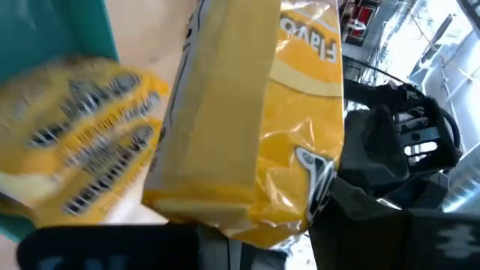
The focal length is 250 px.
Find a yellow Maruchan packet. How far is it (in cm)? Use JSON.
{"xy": [242, 175], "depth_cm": 6.1}
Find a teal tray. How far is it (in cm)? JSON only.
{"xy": [50, 28], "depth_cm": 20.7}
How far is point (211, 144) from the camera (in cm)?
6.4
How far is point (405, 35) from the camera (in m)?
3.720
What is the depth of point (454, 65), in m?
3.376
